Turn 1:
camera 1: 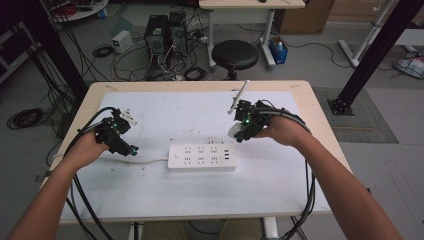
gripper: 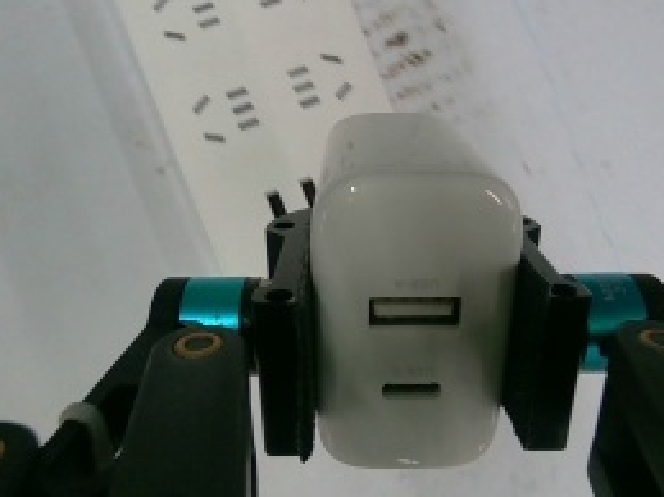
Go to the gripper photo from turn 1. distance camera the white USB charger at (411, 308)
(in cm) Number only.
9.0
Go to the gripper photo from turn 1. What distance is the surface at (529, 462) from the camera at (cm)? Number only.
25.4
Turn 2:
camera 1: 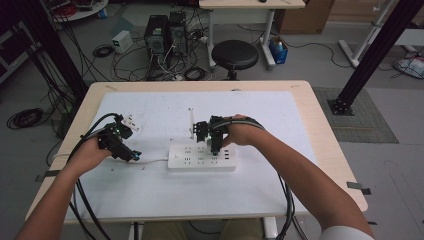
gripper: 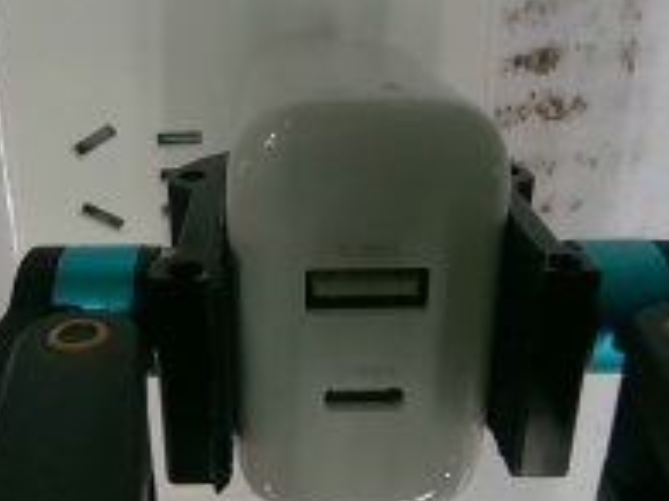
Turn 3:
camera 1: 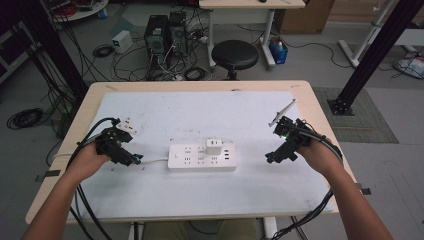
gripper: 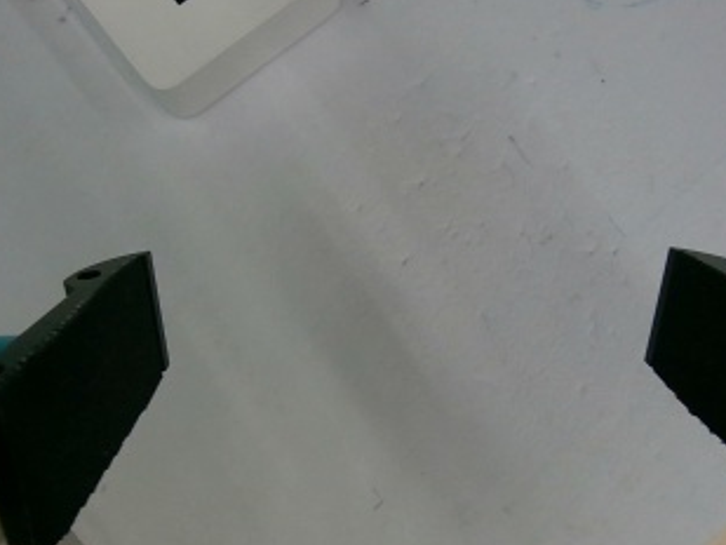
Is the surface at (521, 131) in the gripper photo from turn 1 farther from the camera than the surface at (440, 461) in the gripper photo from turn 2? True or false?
true
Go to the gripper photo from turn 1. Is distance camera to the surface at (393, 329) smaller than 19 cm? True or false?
true
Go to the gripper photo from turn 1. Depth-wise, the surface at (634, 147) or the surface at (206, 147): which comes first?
surface at (206, 147)
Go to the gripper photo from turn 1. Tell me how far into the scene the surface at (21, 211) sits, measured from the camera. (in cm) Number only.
23.7
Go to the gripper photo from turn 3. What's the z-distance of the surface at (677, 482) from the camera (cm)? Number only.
21.6
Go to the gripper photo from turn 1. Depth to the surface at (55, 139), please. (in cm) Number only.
23.8
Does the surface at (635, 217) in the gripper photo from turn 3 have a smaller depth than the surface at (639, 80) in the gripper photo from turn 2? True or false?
false
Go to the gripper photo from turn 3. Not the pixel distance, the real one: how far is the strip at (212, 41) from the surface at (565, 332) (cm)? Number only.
17.9
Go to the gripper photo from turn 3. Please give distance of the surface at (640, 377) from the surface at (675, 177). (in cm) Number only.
8.7
